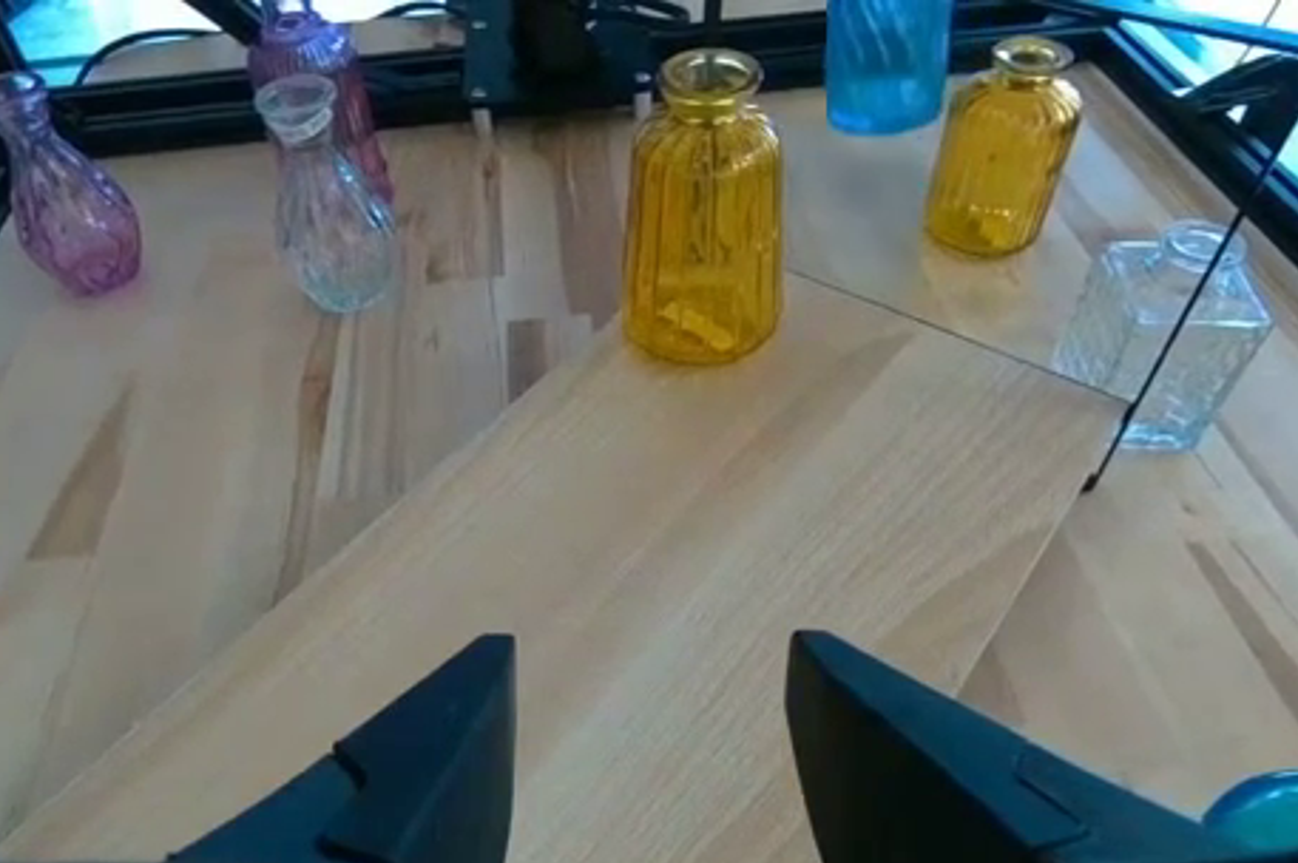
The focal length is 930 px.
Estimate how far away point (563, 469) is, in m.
0.352
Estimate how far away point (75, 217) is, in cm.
49.0
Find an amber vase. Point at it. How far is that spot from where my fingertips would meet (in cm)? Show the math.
Where the fingertips would meet: at (661, 671), depth ≈ 10.9 cm
Amber vase: at (1018, 109), depth ≈ 44.1 cm
Ahead = object depth − fingertip depth = 44.1 − 10.9 = 33.2 cm
Right of the fingertips ≈ 20.4 cm
Down from the fingertips ≈ -21.3 cm
Straight-line distance = √(ahead² + right² + down²) = √(33.2² + 20.4² + (-21.3)²) = 44.4 cm
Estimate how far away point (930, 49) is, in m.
0.499
